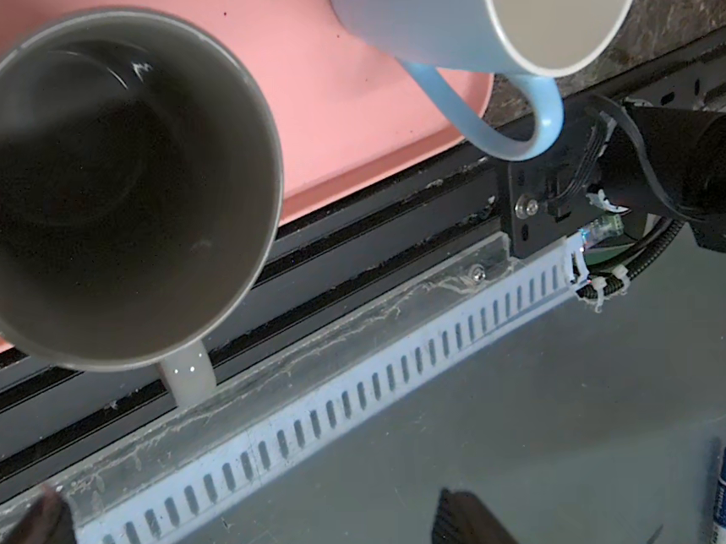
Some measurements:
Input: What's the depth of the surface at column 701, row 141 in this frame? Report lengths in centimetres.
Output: 35.4 centimetres.
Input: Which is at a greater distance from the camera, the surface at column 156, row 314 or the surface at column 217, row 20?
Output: The surface at column 217, row 20.
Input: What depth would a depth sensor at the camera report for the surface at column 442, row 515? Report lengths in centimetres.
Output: 10.0 centimetres.
